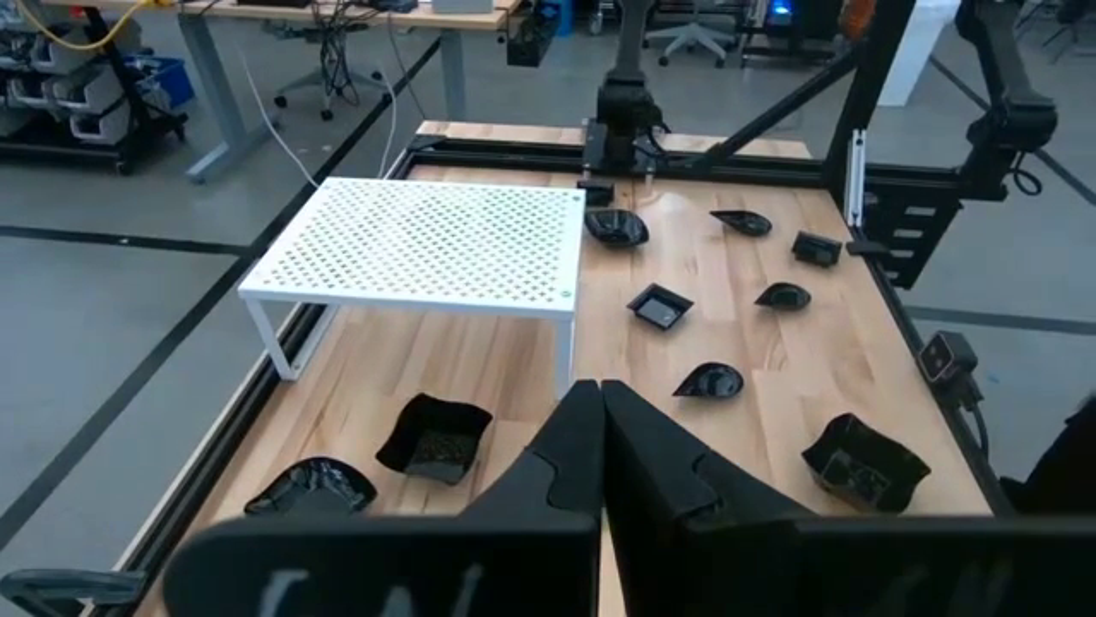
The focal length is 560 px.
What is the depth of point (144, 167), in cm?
270.3
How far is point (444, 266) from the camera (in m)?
0.554
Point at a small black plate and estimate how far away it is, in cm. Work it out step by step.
Location: (660, 307)
Endpoints: (639, 296), (681, 317)
Size in the image = sqrt((681 - 639)^2 + (317 - 296)^2) = 47 px
True size ≈ 5.9 cm
Distance from the camera = focal length * true size / size in the image = 560 * 5.9 / 47 = 70.3 cm
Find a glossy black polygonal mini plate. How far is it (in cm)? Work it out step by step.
Location: (321, 487)
Endpoints: (268, 486), (374, 486)
Size in the image = 374 - 268 = 106 px
True size ≈ 9.2 cm
Distance from the camera = focal length * true size / size in the image = 560 * 9.2 / 106 = 48.6 cm
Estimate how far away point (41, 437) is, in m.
1.528
